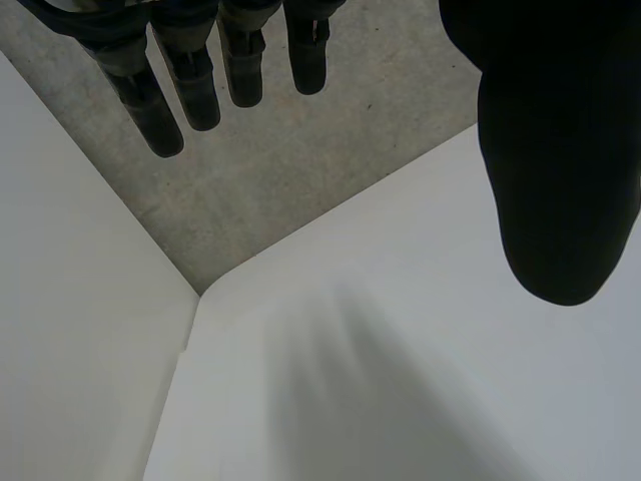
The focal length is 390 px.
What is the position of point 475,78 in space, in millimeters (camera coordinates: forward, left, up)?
(566, -223, 240)

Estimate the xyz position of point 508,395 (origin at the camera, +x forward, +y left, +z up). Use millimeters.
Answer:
(220, -105, -86)

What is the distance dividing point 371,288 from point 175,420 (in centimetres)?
22.0

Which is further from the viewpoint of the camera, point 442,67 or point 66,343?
point 442,67

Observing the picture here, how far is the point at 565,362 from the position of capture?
0.218m

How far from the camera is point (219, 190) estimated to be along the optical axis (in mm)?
562

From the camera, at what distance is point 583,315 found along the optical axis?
0.234 m

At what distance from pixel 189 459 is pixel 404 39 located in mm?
549

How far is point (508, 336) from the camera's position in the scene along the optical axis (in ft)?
0.822

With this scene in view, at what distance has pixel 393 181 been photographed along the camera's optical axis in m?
0.558

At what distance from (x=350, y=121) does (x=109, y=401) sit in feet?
1.449

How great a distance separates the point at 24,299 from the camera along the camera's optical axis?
0.310m

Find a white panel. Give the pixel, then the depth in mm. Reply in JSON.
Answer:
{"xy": [70, 331], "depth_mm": 336}

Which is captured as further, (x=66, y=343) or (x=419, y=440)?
(x=66, y=343)

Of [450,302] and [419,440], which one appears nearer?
[419,440]

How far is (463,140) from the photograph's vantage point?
551 millimetres

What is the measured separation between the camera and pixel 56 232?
38.3 cm

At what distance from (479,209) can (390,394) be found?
0.215 meters
